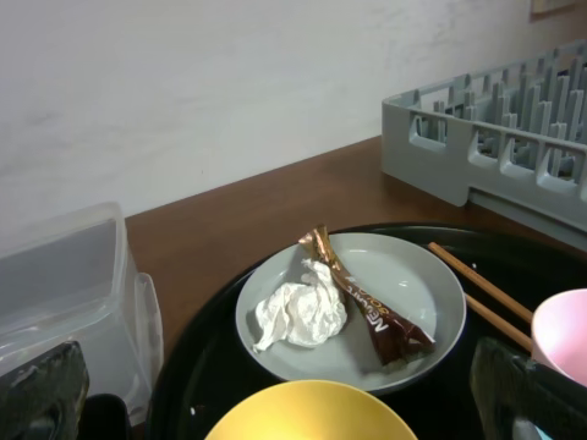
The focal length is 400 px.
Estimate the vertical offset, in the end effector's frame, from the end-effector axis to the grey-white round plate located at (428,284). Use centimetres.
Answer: Down 13.3 centimetres.
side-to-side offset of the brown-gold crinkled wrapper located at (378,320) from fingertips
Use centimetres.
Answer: Right 7.1 centimetres.
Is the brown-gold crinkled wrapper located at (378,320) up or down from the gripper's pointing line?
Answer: Down.
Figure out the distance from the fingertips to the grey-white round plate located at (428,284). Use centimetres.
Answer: ~28.8 centimetres.
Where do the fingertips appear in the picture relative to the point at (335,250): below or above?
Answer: Below.
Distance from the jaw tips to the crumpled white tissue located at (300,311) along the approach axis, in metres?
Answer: ~0.187 metres.
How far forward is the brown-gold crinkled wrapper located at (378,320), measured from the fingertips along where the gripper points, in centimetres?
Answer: ~15.9 centimetres.
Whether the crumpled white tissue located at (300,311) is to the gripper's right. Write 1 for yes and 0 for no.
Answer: 1
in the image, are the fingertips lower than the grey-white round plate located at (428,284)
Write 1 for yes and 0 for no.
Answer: 1.
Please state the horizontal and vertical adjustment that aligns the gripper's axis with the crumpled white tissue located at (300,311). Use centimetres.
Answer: Right 1.5 centimetres, down 13.6 centimetres.
